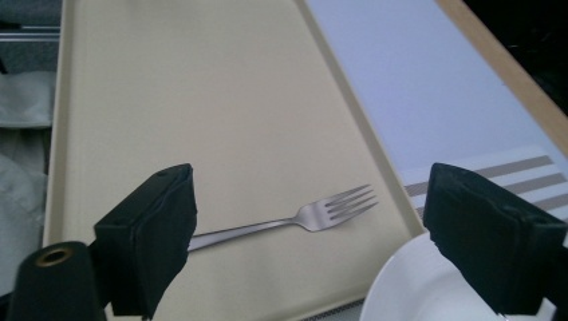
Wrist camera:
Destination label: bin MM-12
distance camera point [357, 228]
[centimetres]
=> 23.9 centimeters
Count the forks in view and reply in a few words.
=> one fork
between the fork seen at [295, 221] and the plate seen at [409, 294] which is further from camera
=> The fork
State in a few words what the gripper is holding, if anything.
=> nothing
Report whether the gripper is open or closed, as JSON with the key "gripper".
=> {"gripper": "open"}
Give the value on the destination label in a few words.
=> MM-12
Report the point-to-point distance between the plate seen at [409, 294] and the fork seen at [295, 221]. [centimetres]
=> 9.3 centimeters
